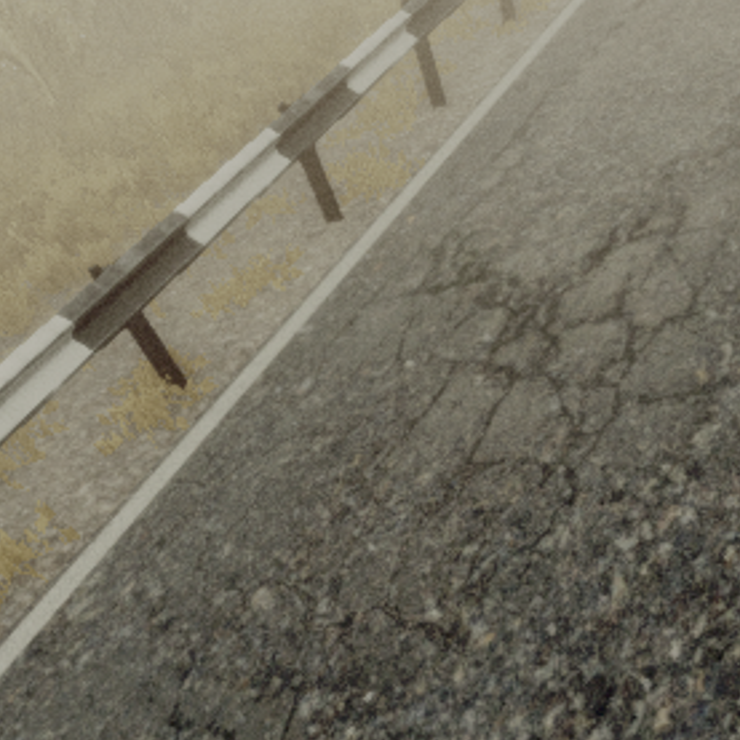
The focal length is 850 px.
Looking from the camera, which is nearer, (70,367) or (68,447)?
(70,367)

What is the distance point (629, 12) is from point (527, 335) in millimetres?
4939

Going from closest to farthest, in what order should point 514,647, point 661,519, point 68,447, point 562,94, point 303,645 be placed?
1. point 514,647
2. point 661,519
3. point 303,645
4. point 68,447
5. point 562,94

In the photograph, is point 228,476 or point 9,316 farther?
point 9,316

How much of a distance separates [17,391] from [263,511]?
4.62ft

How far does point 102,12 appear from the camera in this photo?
13.2 m

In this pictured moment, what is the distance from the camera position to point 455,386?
4629 millimetres

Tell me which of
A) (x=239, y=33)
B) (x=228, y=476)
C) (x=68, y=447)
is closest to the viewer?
(x=228, y=476)

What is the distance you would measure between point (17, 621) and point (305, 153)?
3849mm

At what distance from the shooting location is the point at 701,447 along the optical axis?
3624 millimetres

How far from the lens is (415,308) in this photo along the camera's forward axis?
539 centimetres

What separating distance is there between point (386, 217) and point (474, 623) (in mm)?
3876

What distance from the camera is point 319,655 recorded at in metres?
3.55

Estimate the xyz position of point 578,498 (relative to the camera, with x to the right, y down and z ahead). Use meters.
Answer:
(0.93, 0.58, 3.66)

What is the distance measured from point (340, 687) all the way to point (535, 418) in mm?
1608

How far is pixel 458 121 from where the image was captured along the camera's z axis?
25.7ft

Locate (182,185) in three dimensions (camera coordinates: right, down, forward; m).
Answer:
(-1.60, -1.62, 8.43)

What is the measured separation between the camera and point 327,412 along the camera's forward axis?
4.88m

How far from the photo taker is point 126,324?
17.1 ft

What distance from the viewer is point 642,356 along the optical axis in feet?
13.9

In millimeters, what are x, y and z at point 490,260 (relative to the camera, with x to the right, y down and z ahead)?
(803, -684, 5521)

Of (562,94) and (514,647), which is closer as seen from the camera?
(514,647)

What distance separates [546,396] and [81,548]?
8.58 feet
